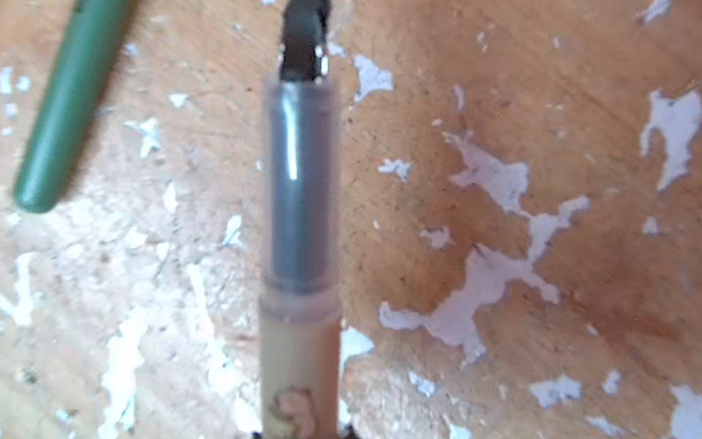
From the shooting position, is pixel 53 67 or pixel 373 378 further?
pixel 373 378

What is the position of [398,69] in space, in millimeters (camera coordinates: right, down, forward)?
(10, -30, 124)

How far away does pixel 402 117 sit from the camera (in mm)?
126

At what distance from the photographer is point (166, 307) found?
0.453 feet

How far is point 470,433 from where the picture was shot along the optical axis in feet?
0.468

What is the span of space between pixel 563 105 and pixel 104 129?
0.329 ft

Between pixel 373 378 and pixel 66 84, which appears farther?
pixel 373 378

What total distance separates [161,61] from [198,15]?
1.3 cm

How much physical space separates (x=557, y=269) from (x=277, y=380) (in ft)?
0.249

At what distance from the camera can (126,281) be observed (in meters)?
0.137

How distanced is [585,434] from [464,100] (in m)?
0.074

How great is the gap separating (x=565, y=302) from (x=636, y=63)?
0.162ft

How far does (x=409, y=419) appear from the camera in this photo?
142 millimetres

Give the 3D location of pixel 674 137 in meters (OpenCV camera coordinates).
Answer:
(0.066, -0.017, 0.126)

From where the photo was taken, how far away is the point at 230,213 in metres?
0.132

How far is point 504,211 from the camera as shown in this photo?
131 mm

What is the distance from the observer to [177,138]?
129 millimetres

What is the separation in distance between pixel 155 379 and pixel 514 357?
8.2 centimetres

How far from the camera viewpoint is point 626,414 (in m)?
0.140

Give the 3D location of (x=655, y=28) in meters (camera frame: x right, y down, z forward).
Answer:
(0.061, -0.037, 0.121)

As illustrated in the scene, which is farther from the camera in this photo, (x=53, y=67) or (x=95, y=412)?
(x=95, y=412)
